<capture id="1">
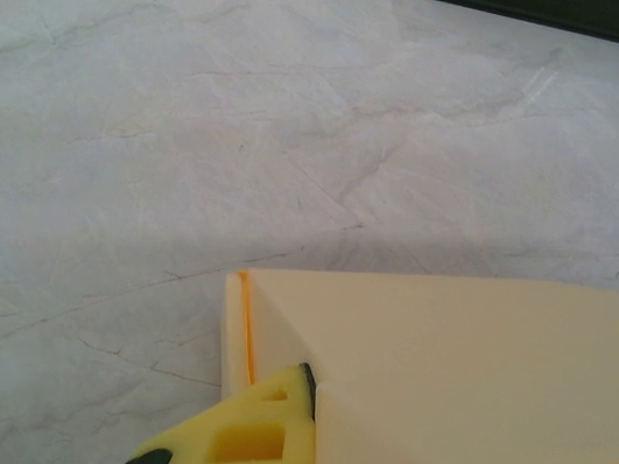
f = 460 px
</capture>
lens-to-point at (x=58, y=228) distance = 19.6 centimeters
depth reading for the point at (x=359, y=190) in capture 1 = 25.5 centimeters
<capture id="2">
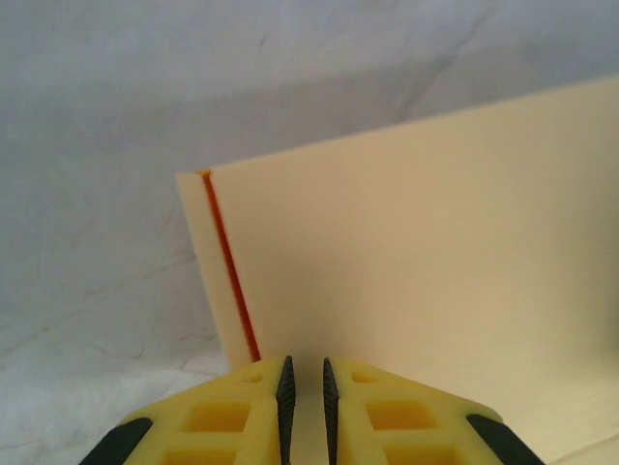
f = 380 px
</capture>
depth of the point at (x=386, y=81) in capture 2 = 14.9 centimeters
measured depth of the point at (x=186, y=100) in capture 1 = 25.0 centimeters
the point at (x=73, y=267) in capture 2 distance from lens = 12.6 centimeters
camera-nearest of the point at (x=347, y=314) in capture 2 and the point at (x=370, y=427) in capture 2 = the point at (x=370, y=427) in capture 2
